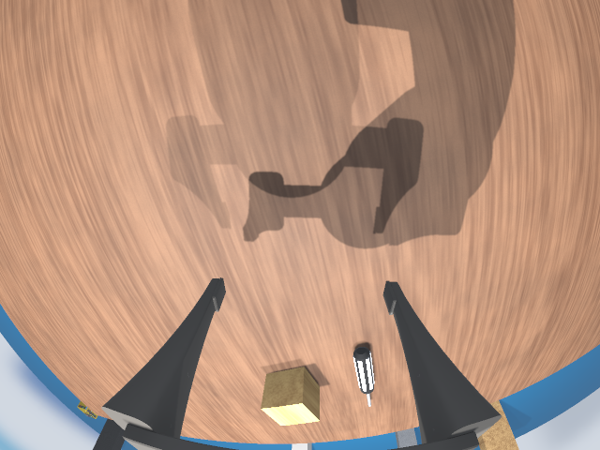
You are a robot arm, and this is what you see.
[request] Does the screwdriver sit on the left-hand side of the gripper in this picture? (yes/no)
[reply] No
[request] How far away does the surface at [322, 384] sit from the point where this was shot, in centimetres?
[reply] 24.2
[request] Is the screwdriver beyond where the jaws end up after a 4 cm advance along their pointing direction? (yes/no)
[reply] No
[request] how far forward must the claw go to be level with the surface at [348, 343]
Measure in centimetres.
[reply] 3.6
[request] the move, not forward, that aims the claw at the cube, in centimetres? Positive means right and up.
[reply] -0.9, -12.9
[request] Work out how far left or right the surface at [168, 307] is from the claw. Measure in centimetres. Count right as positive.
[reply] -11.6
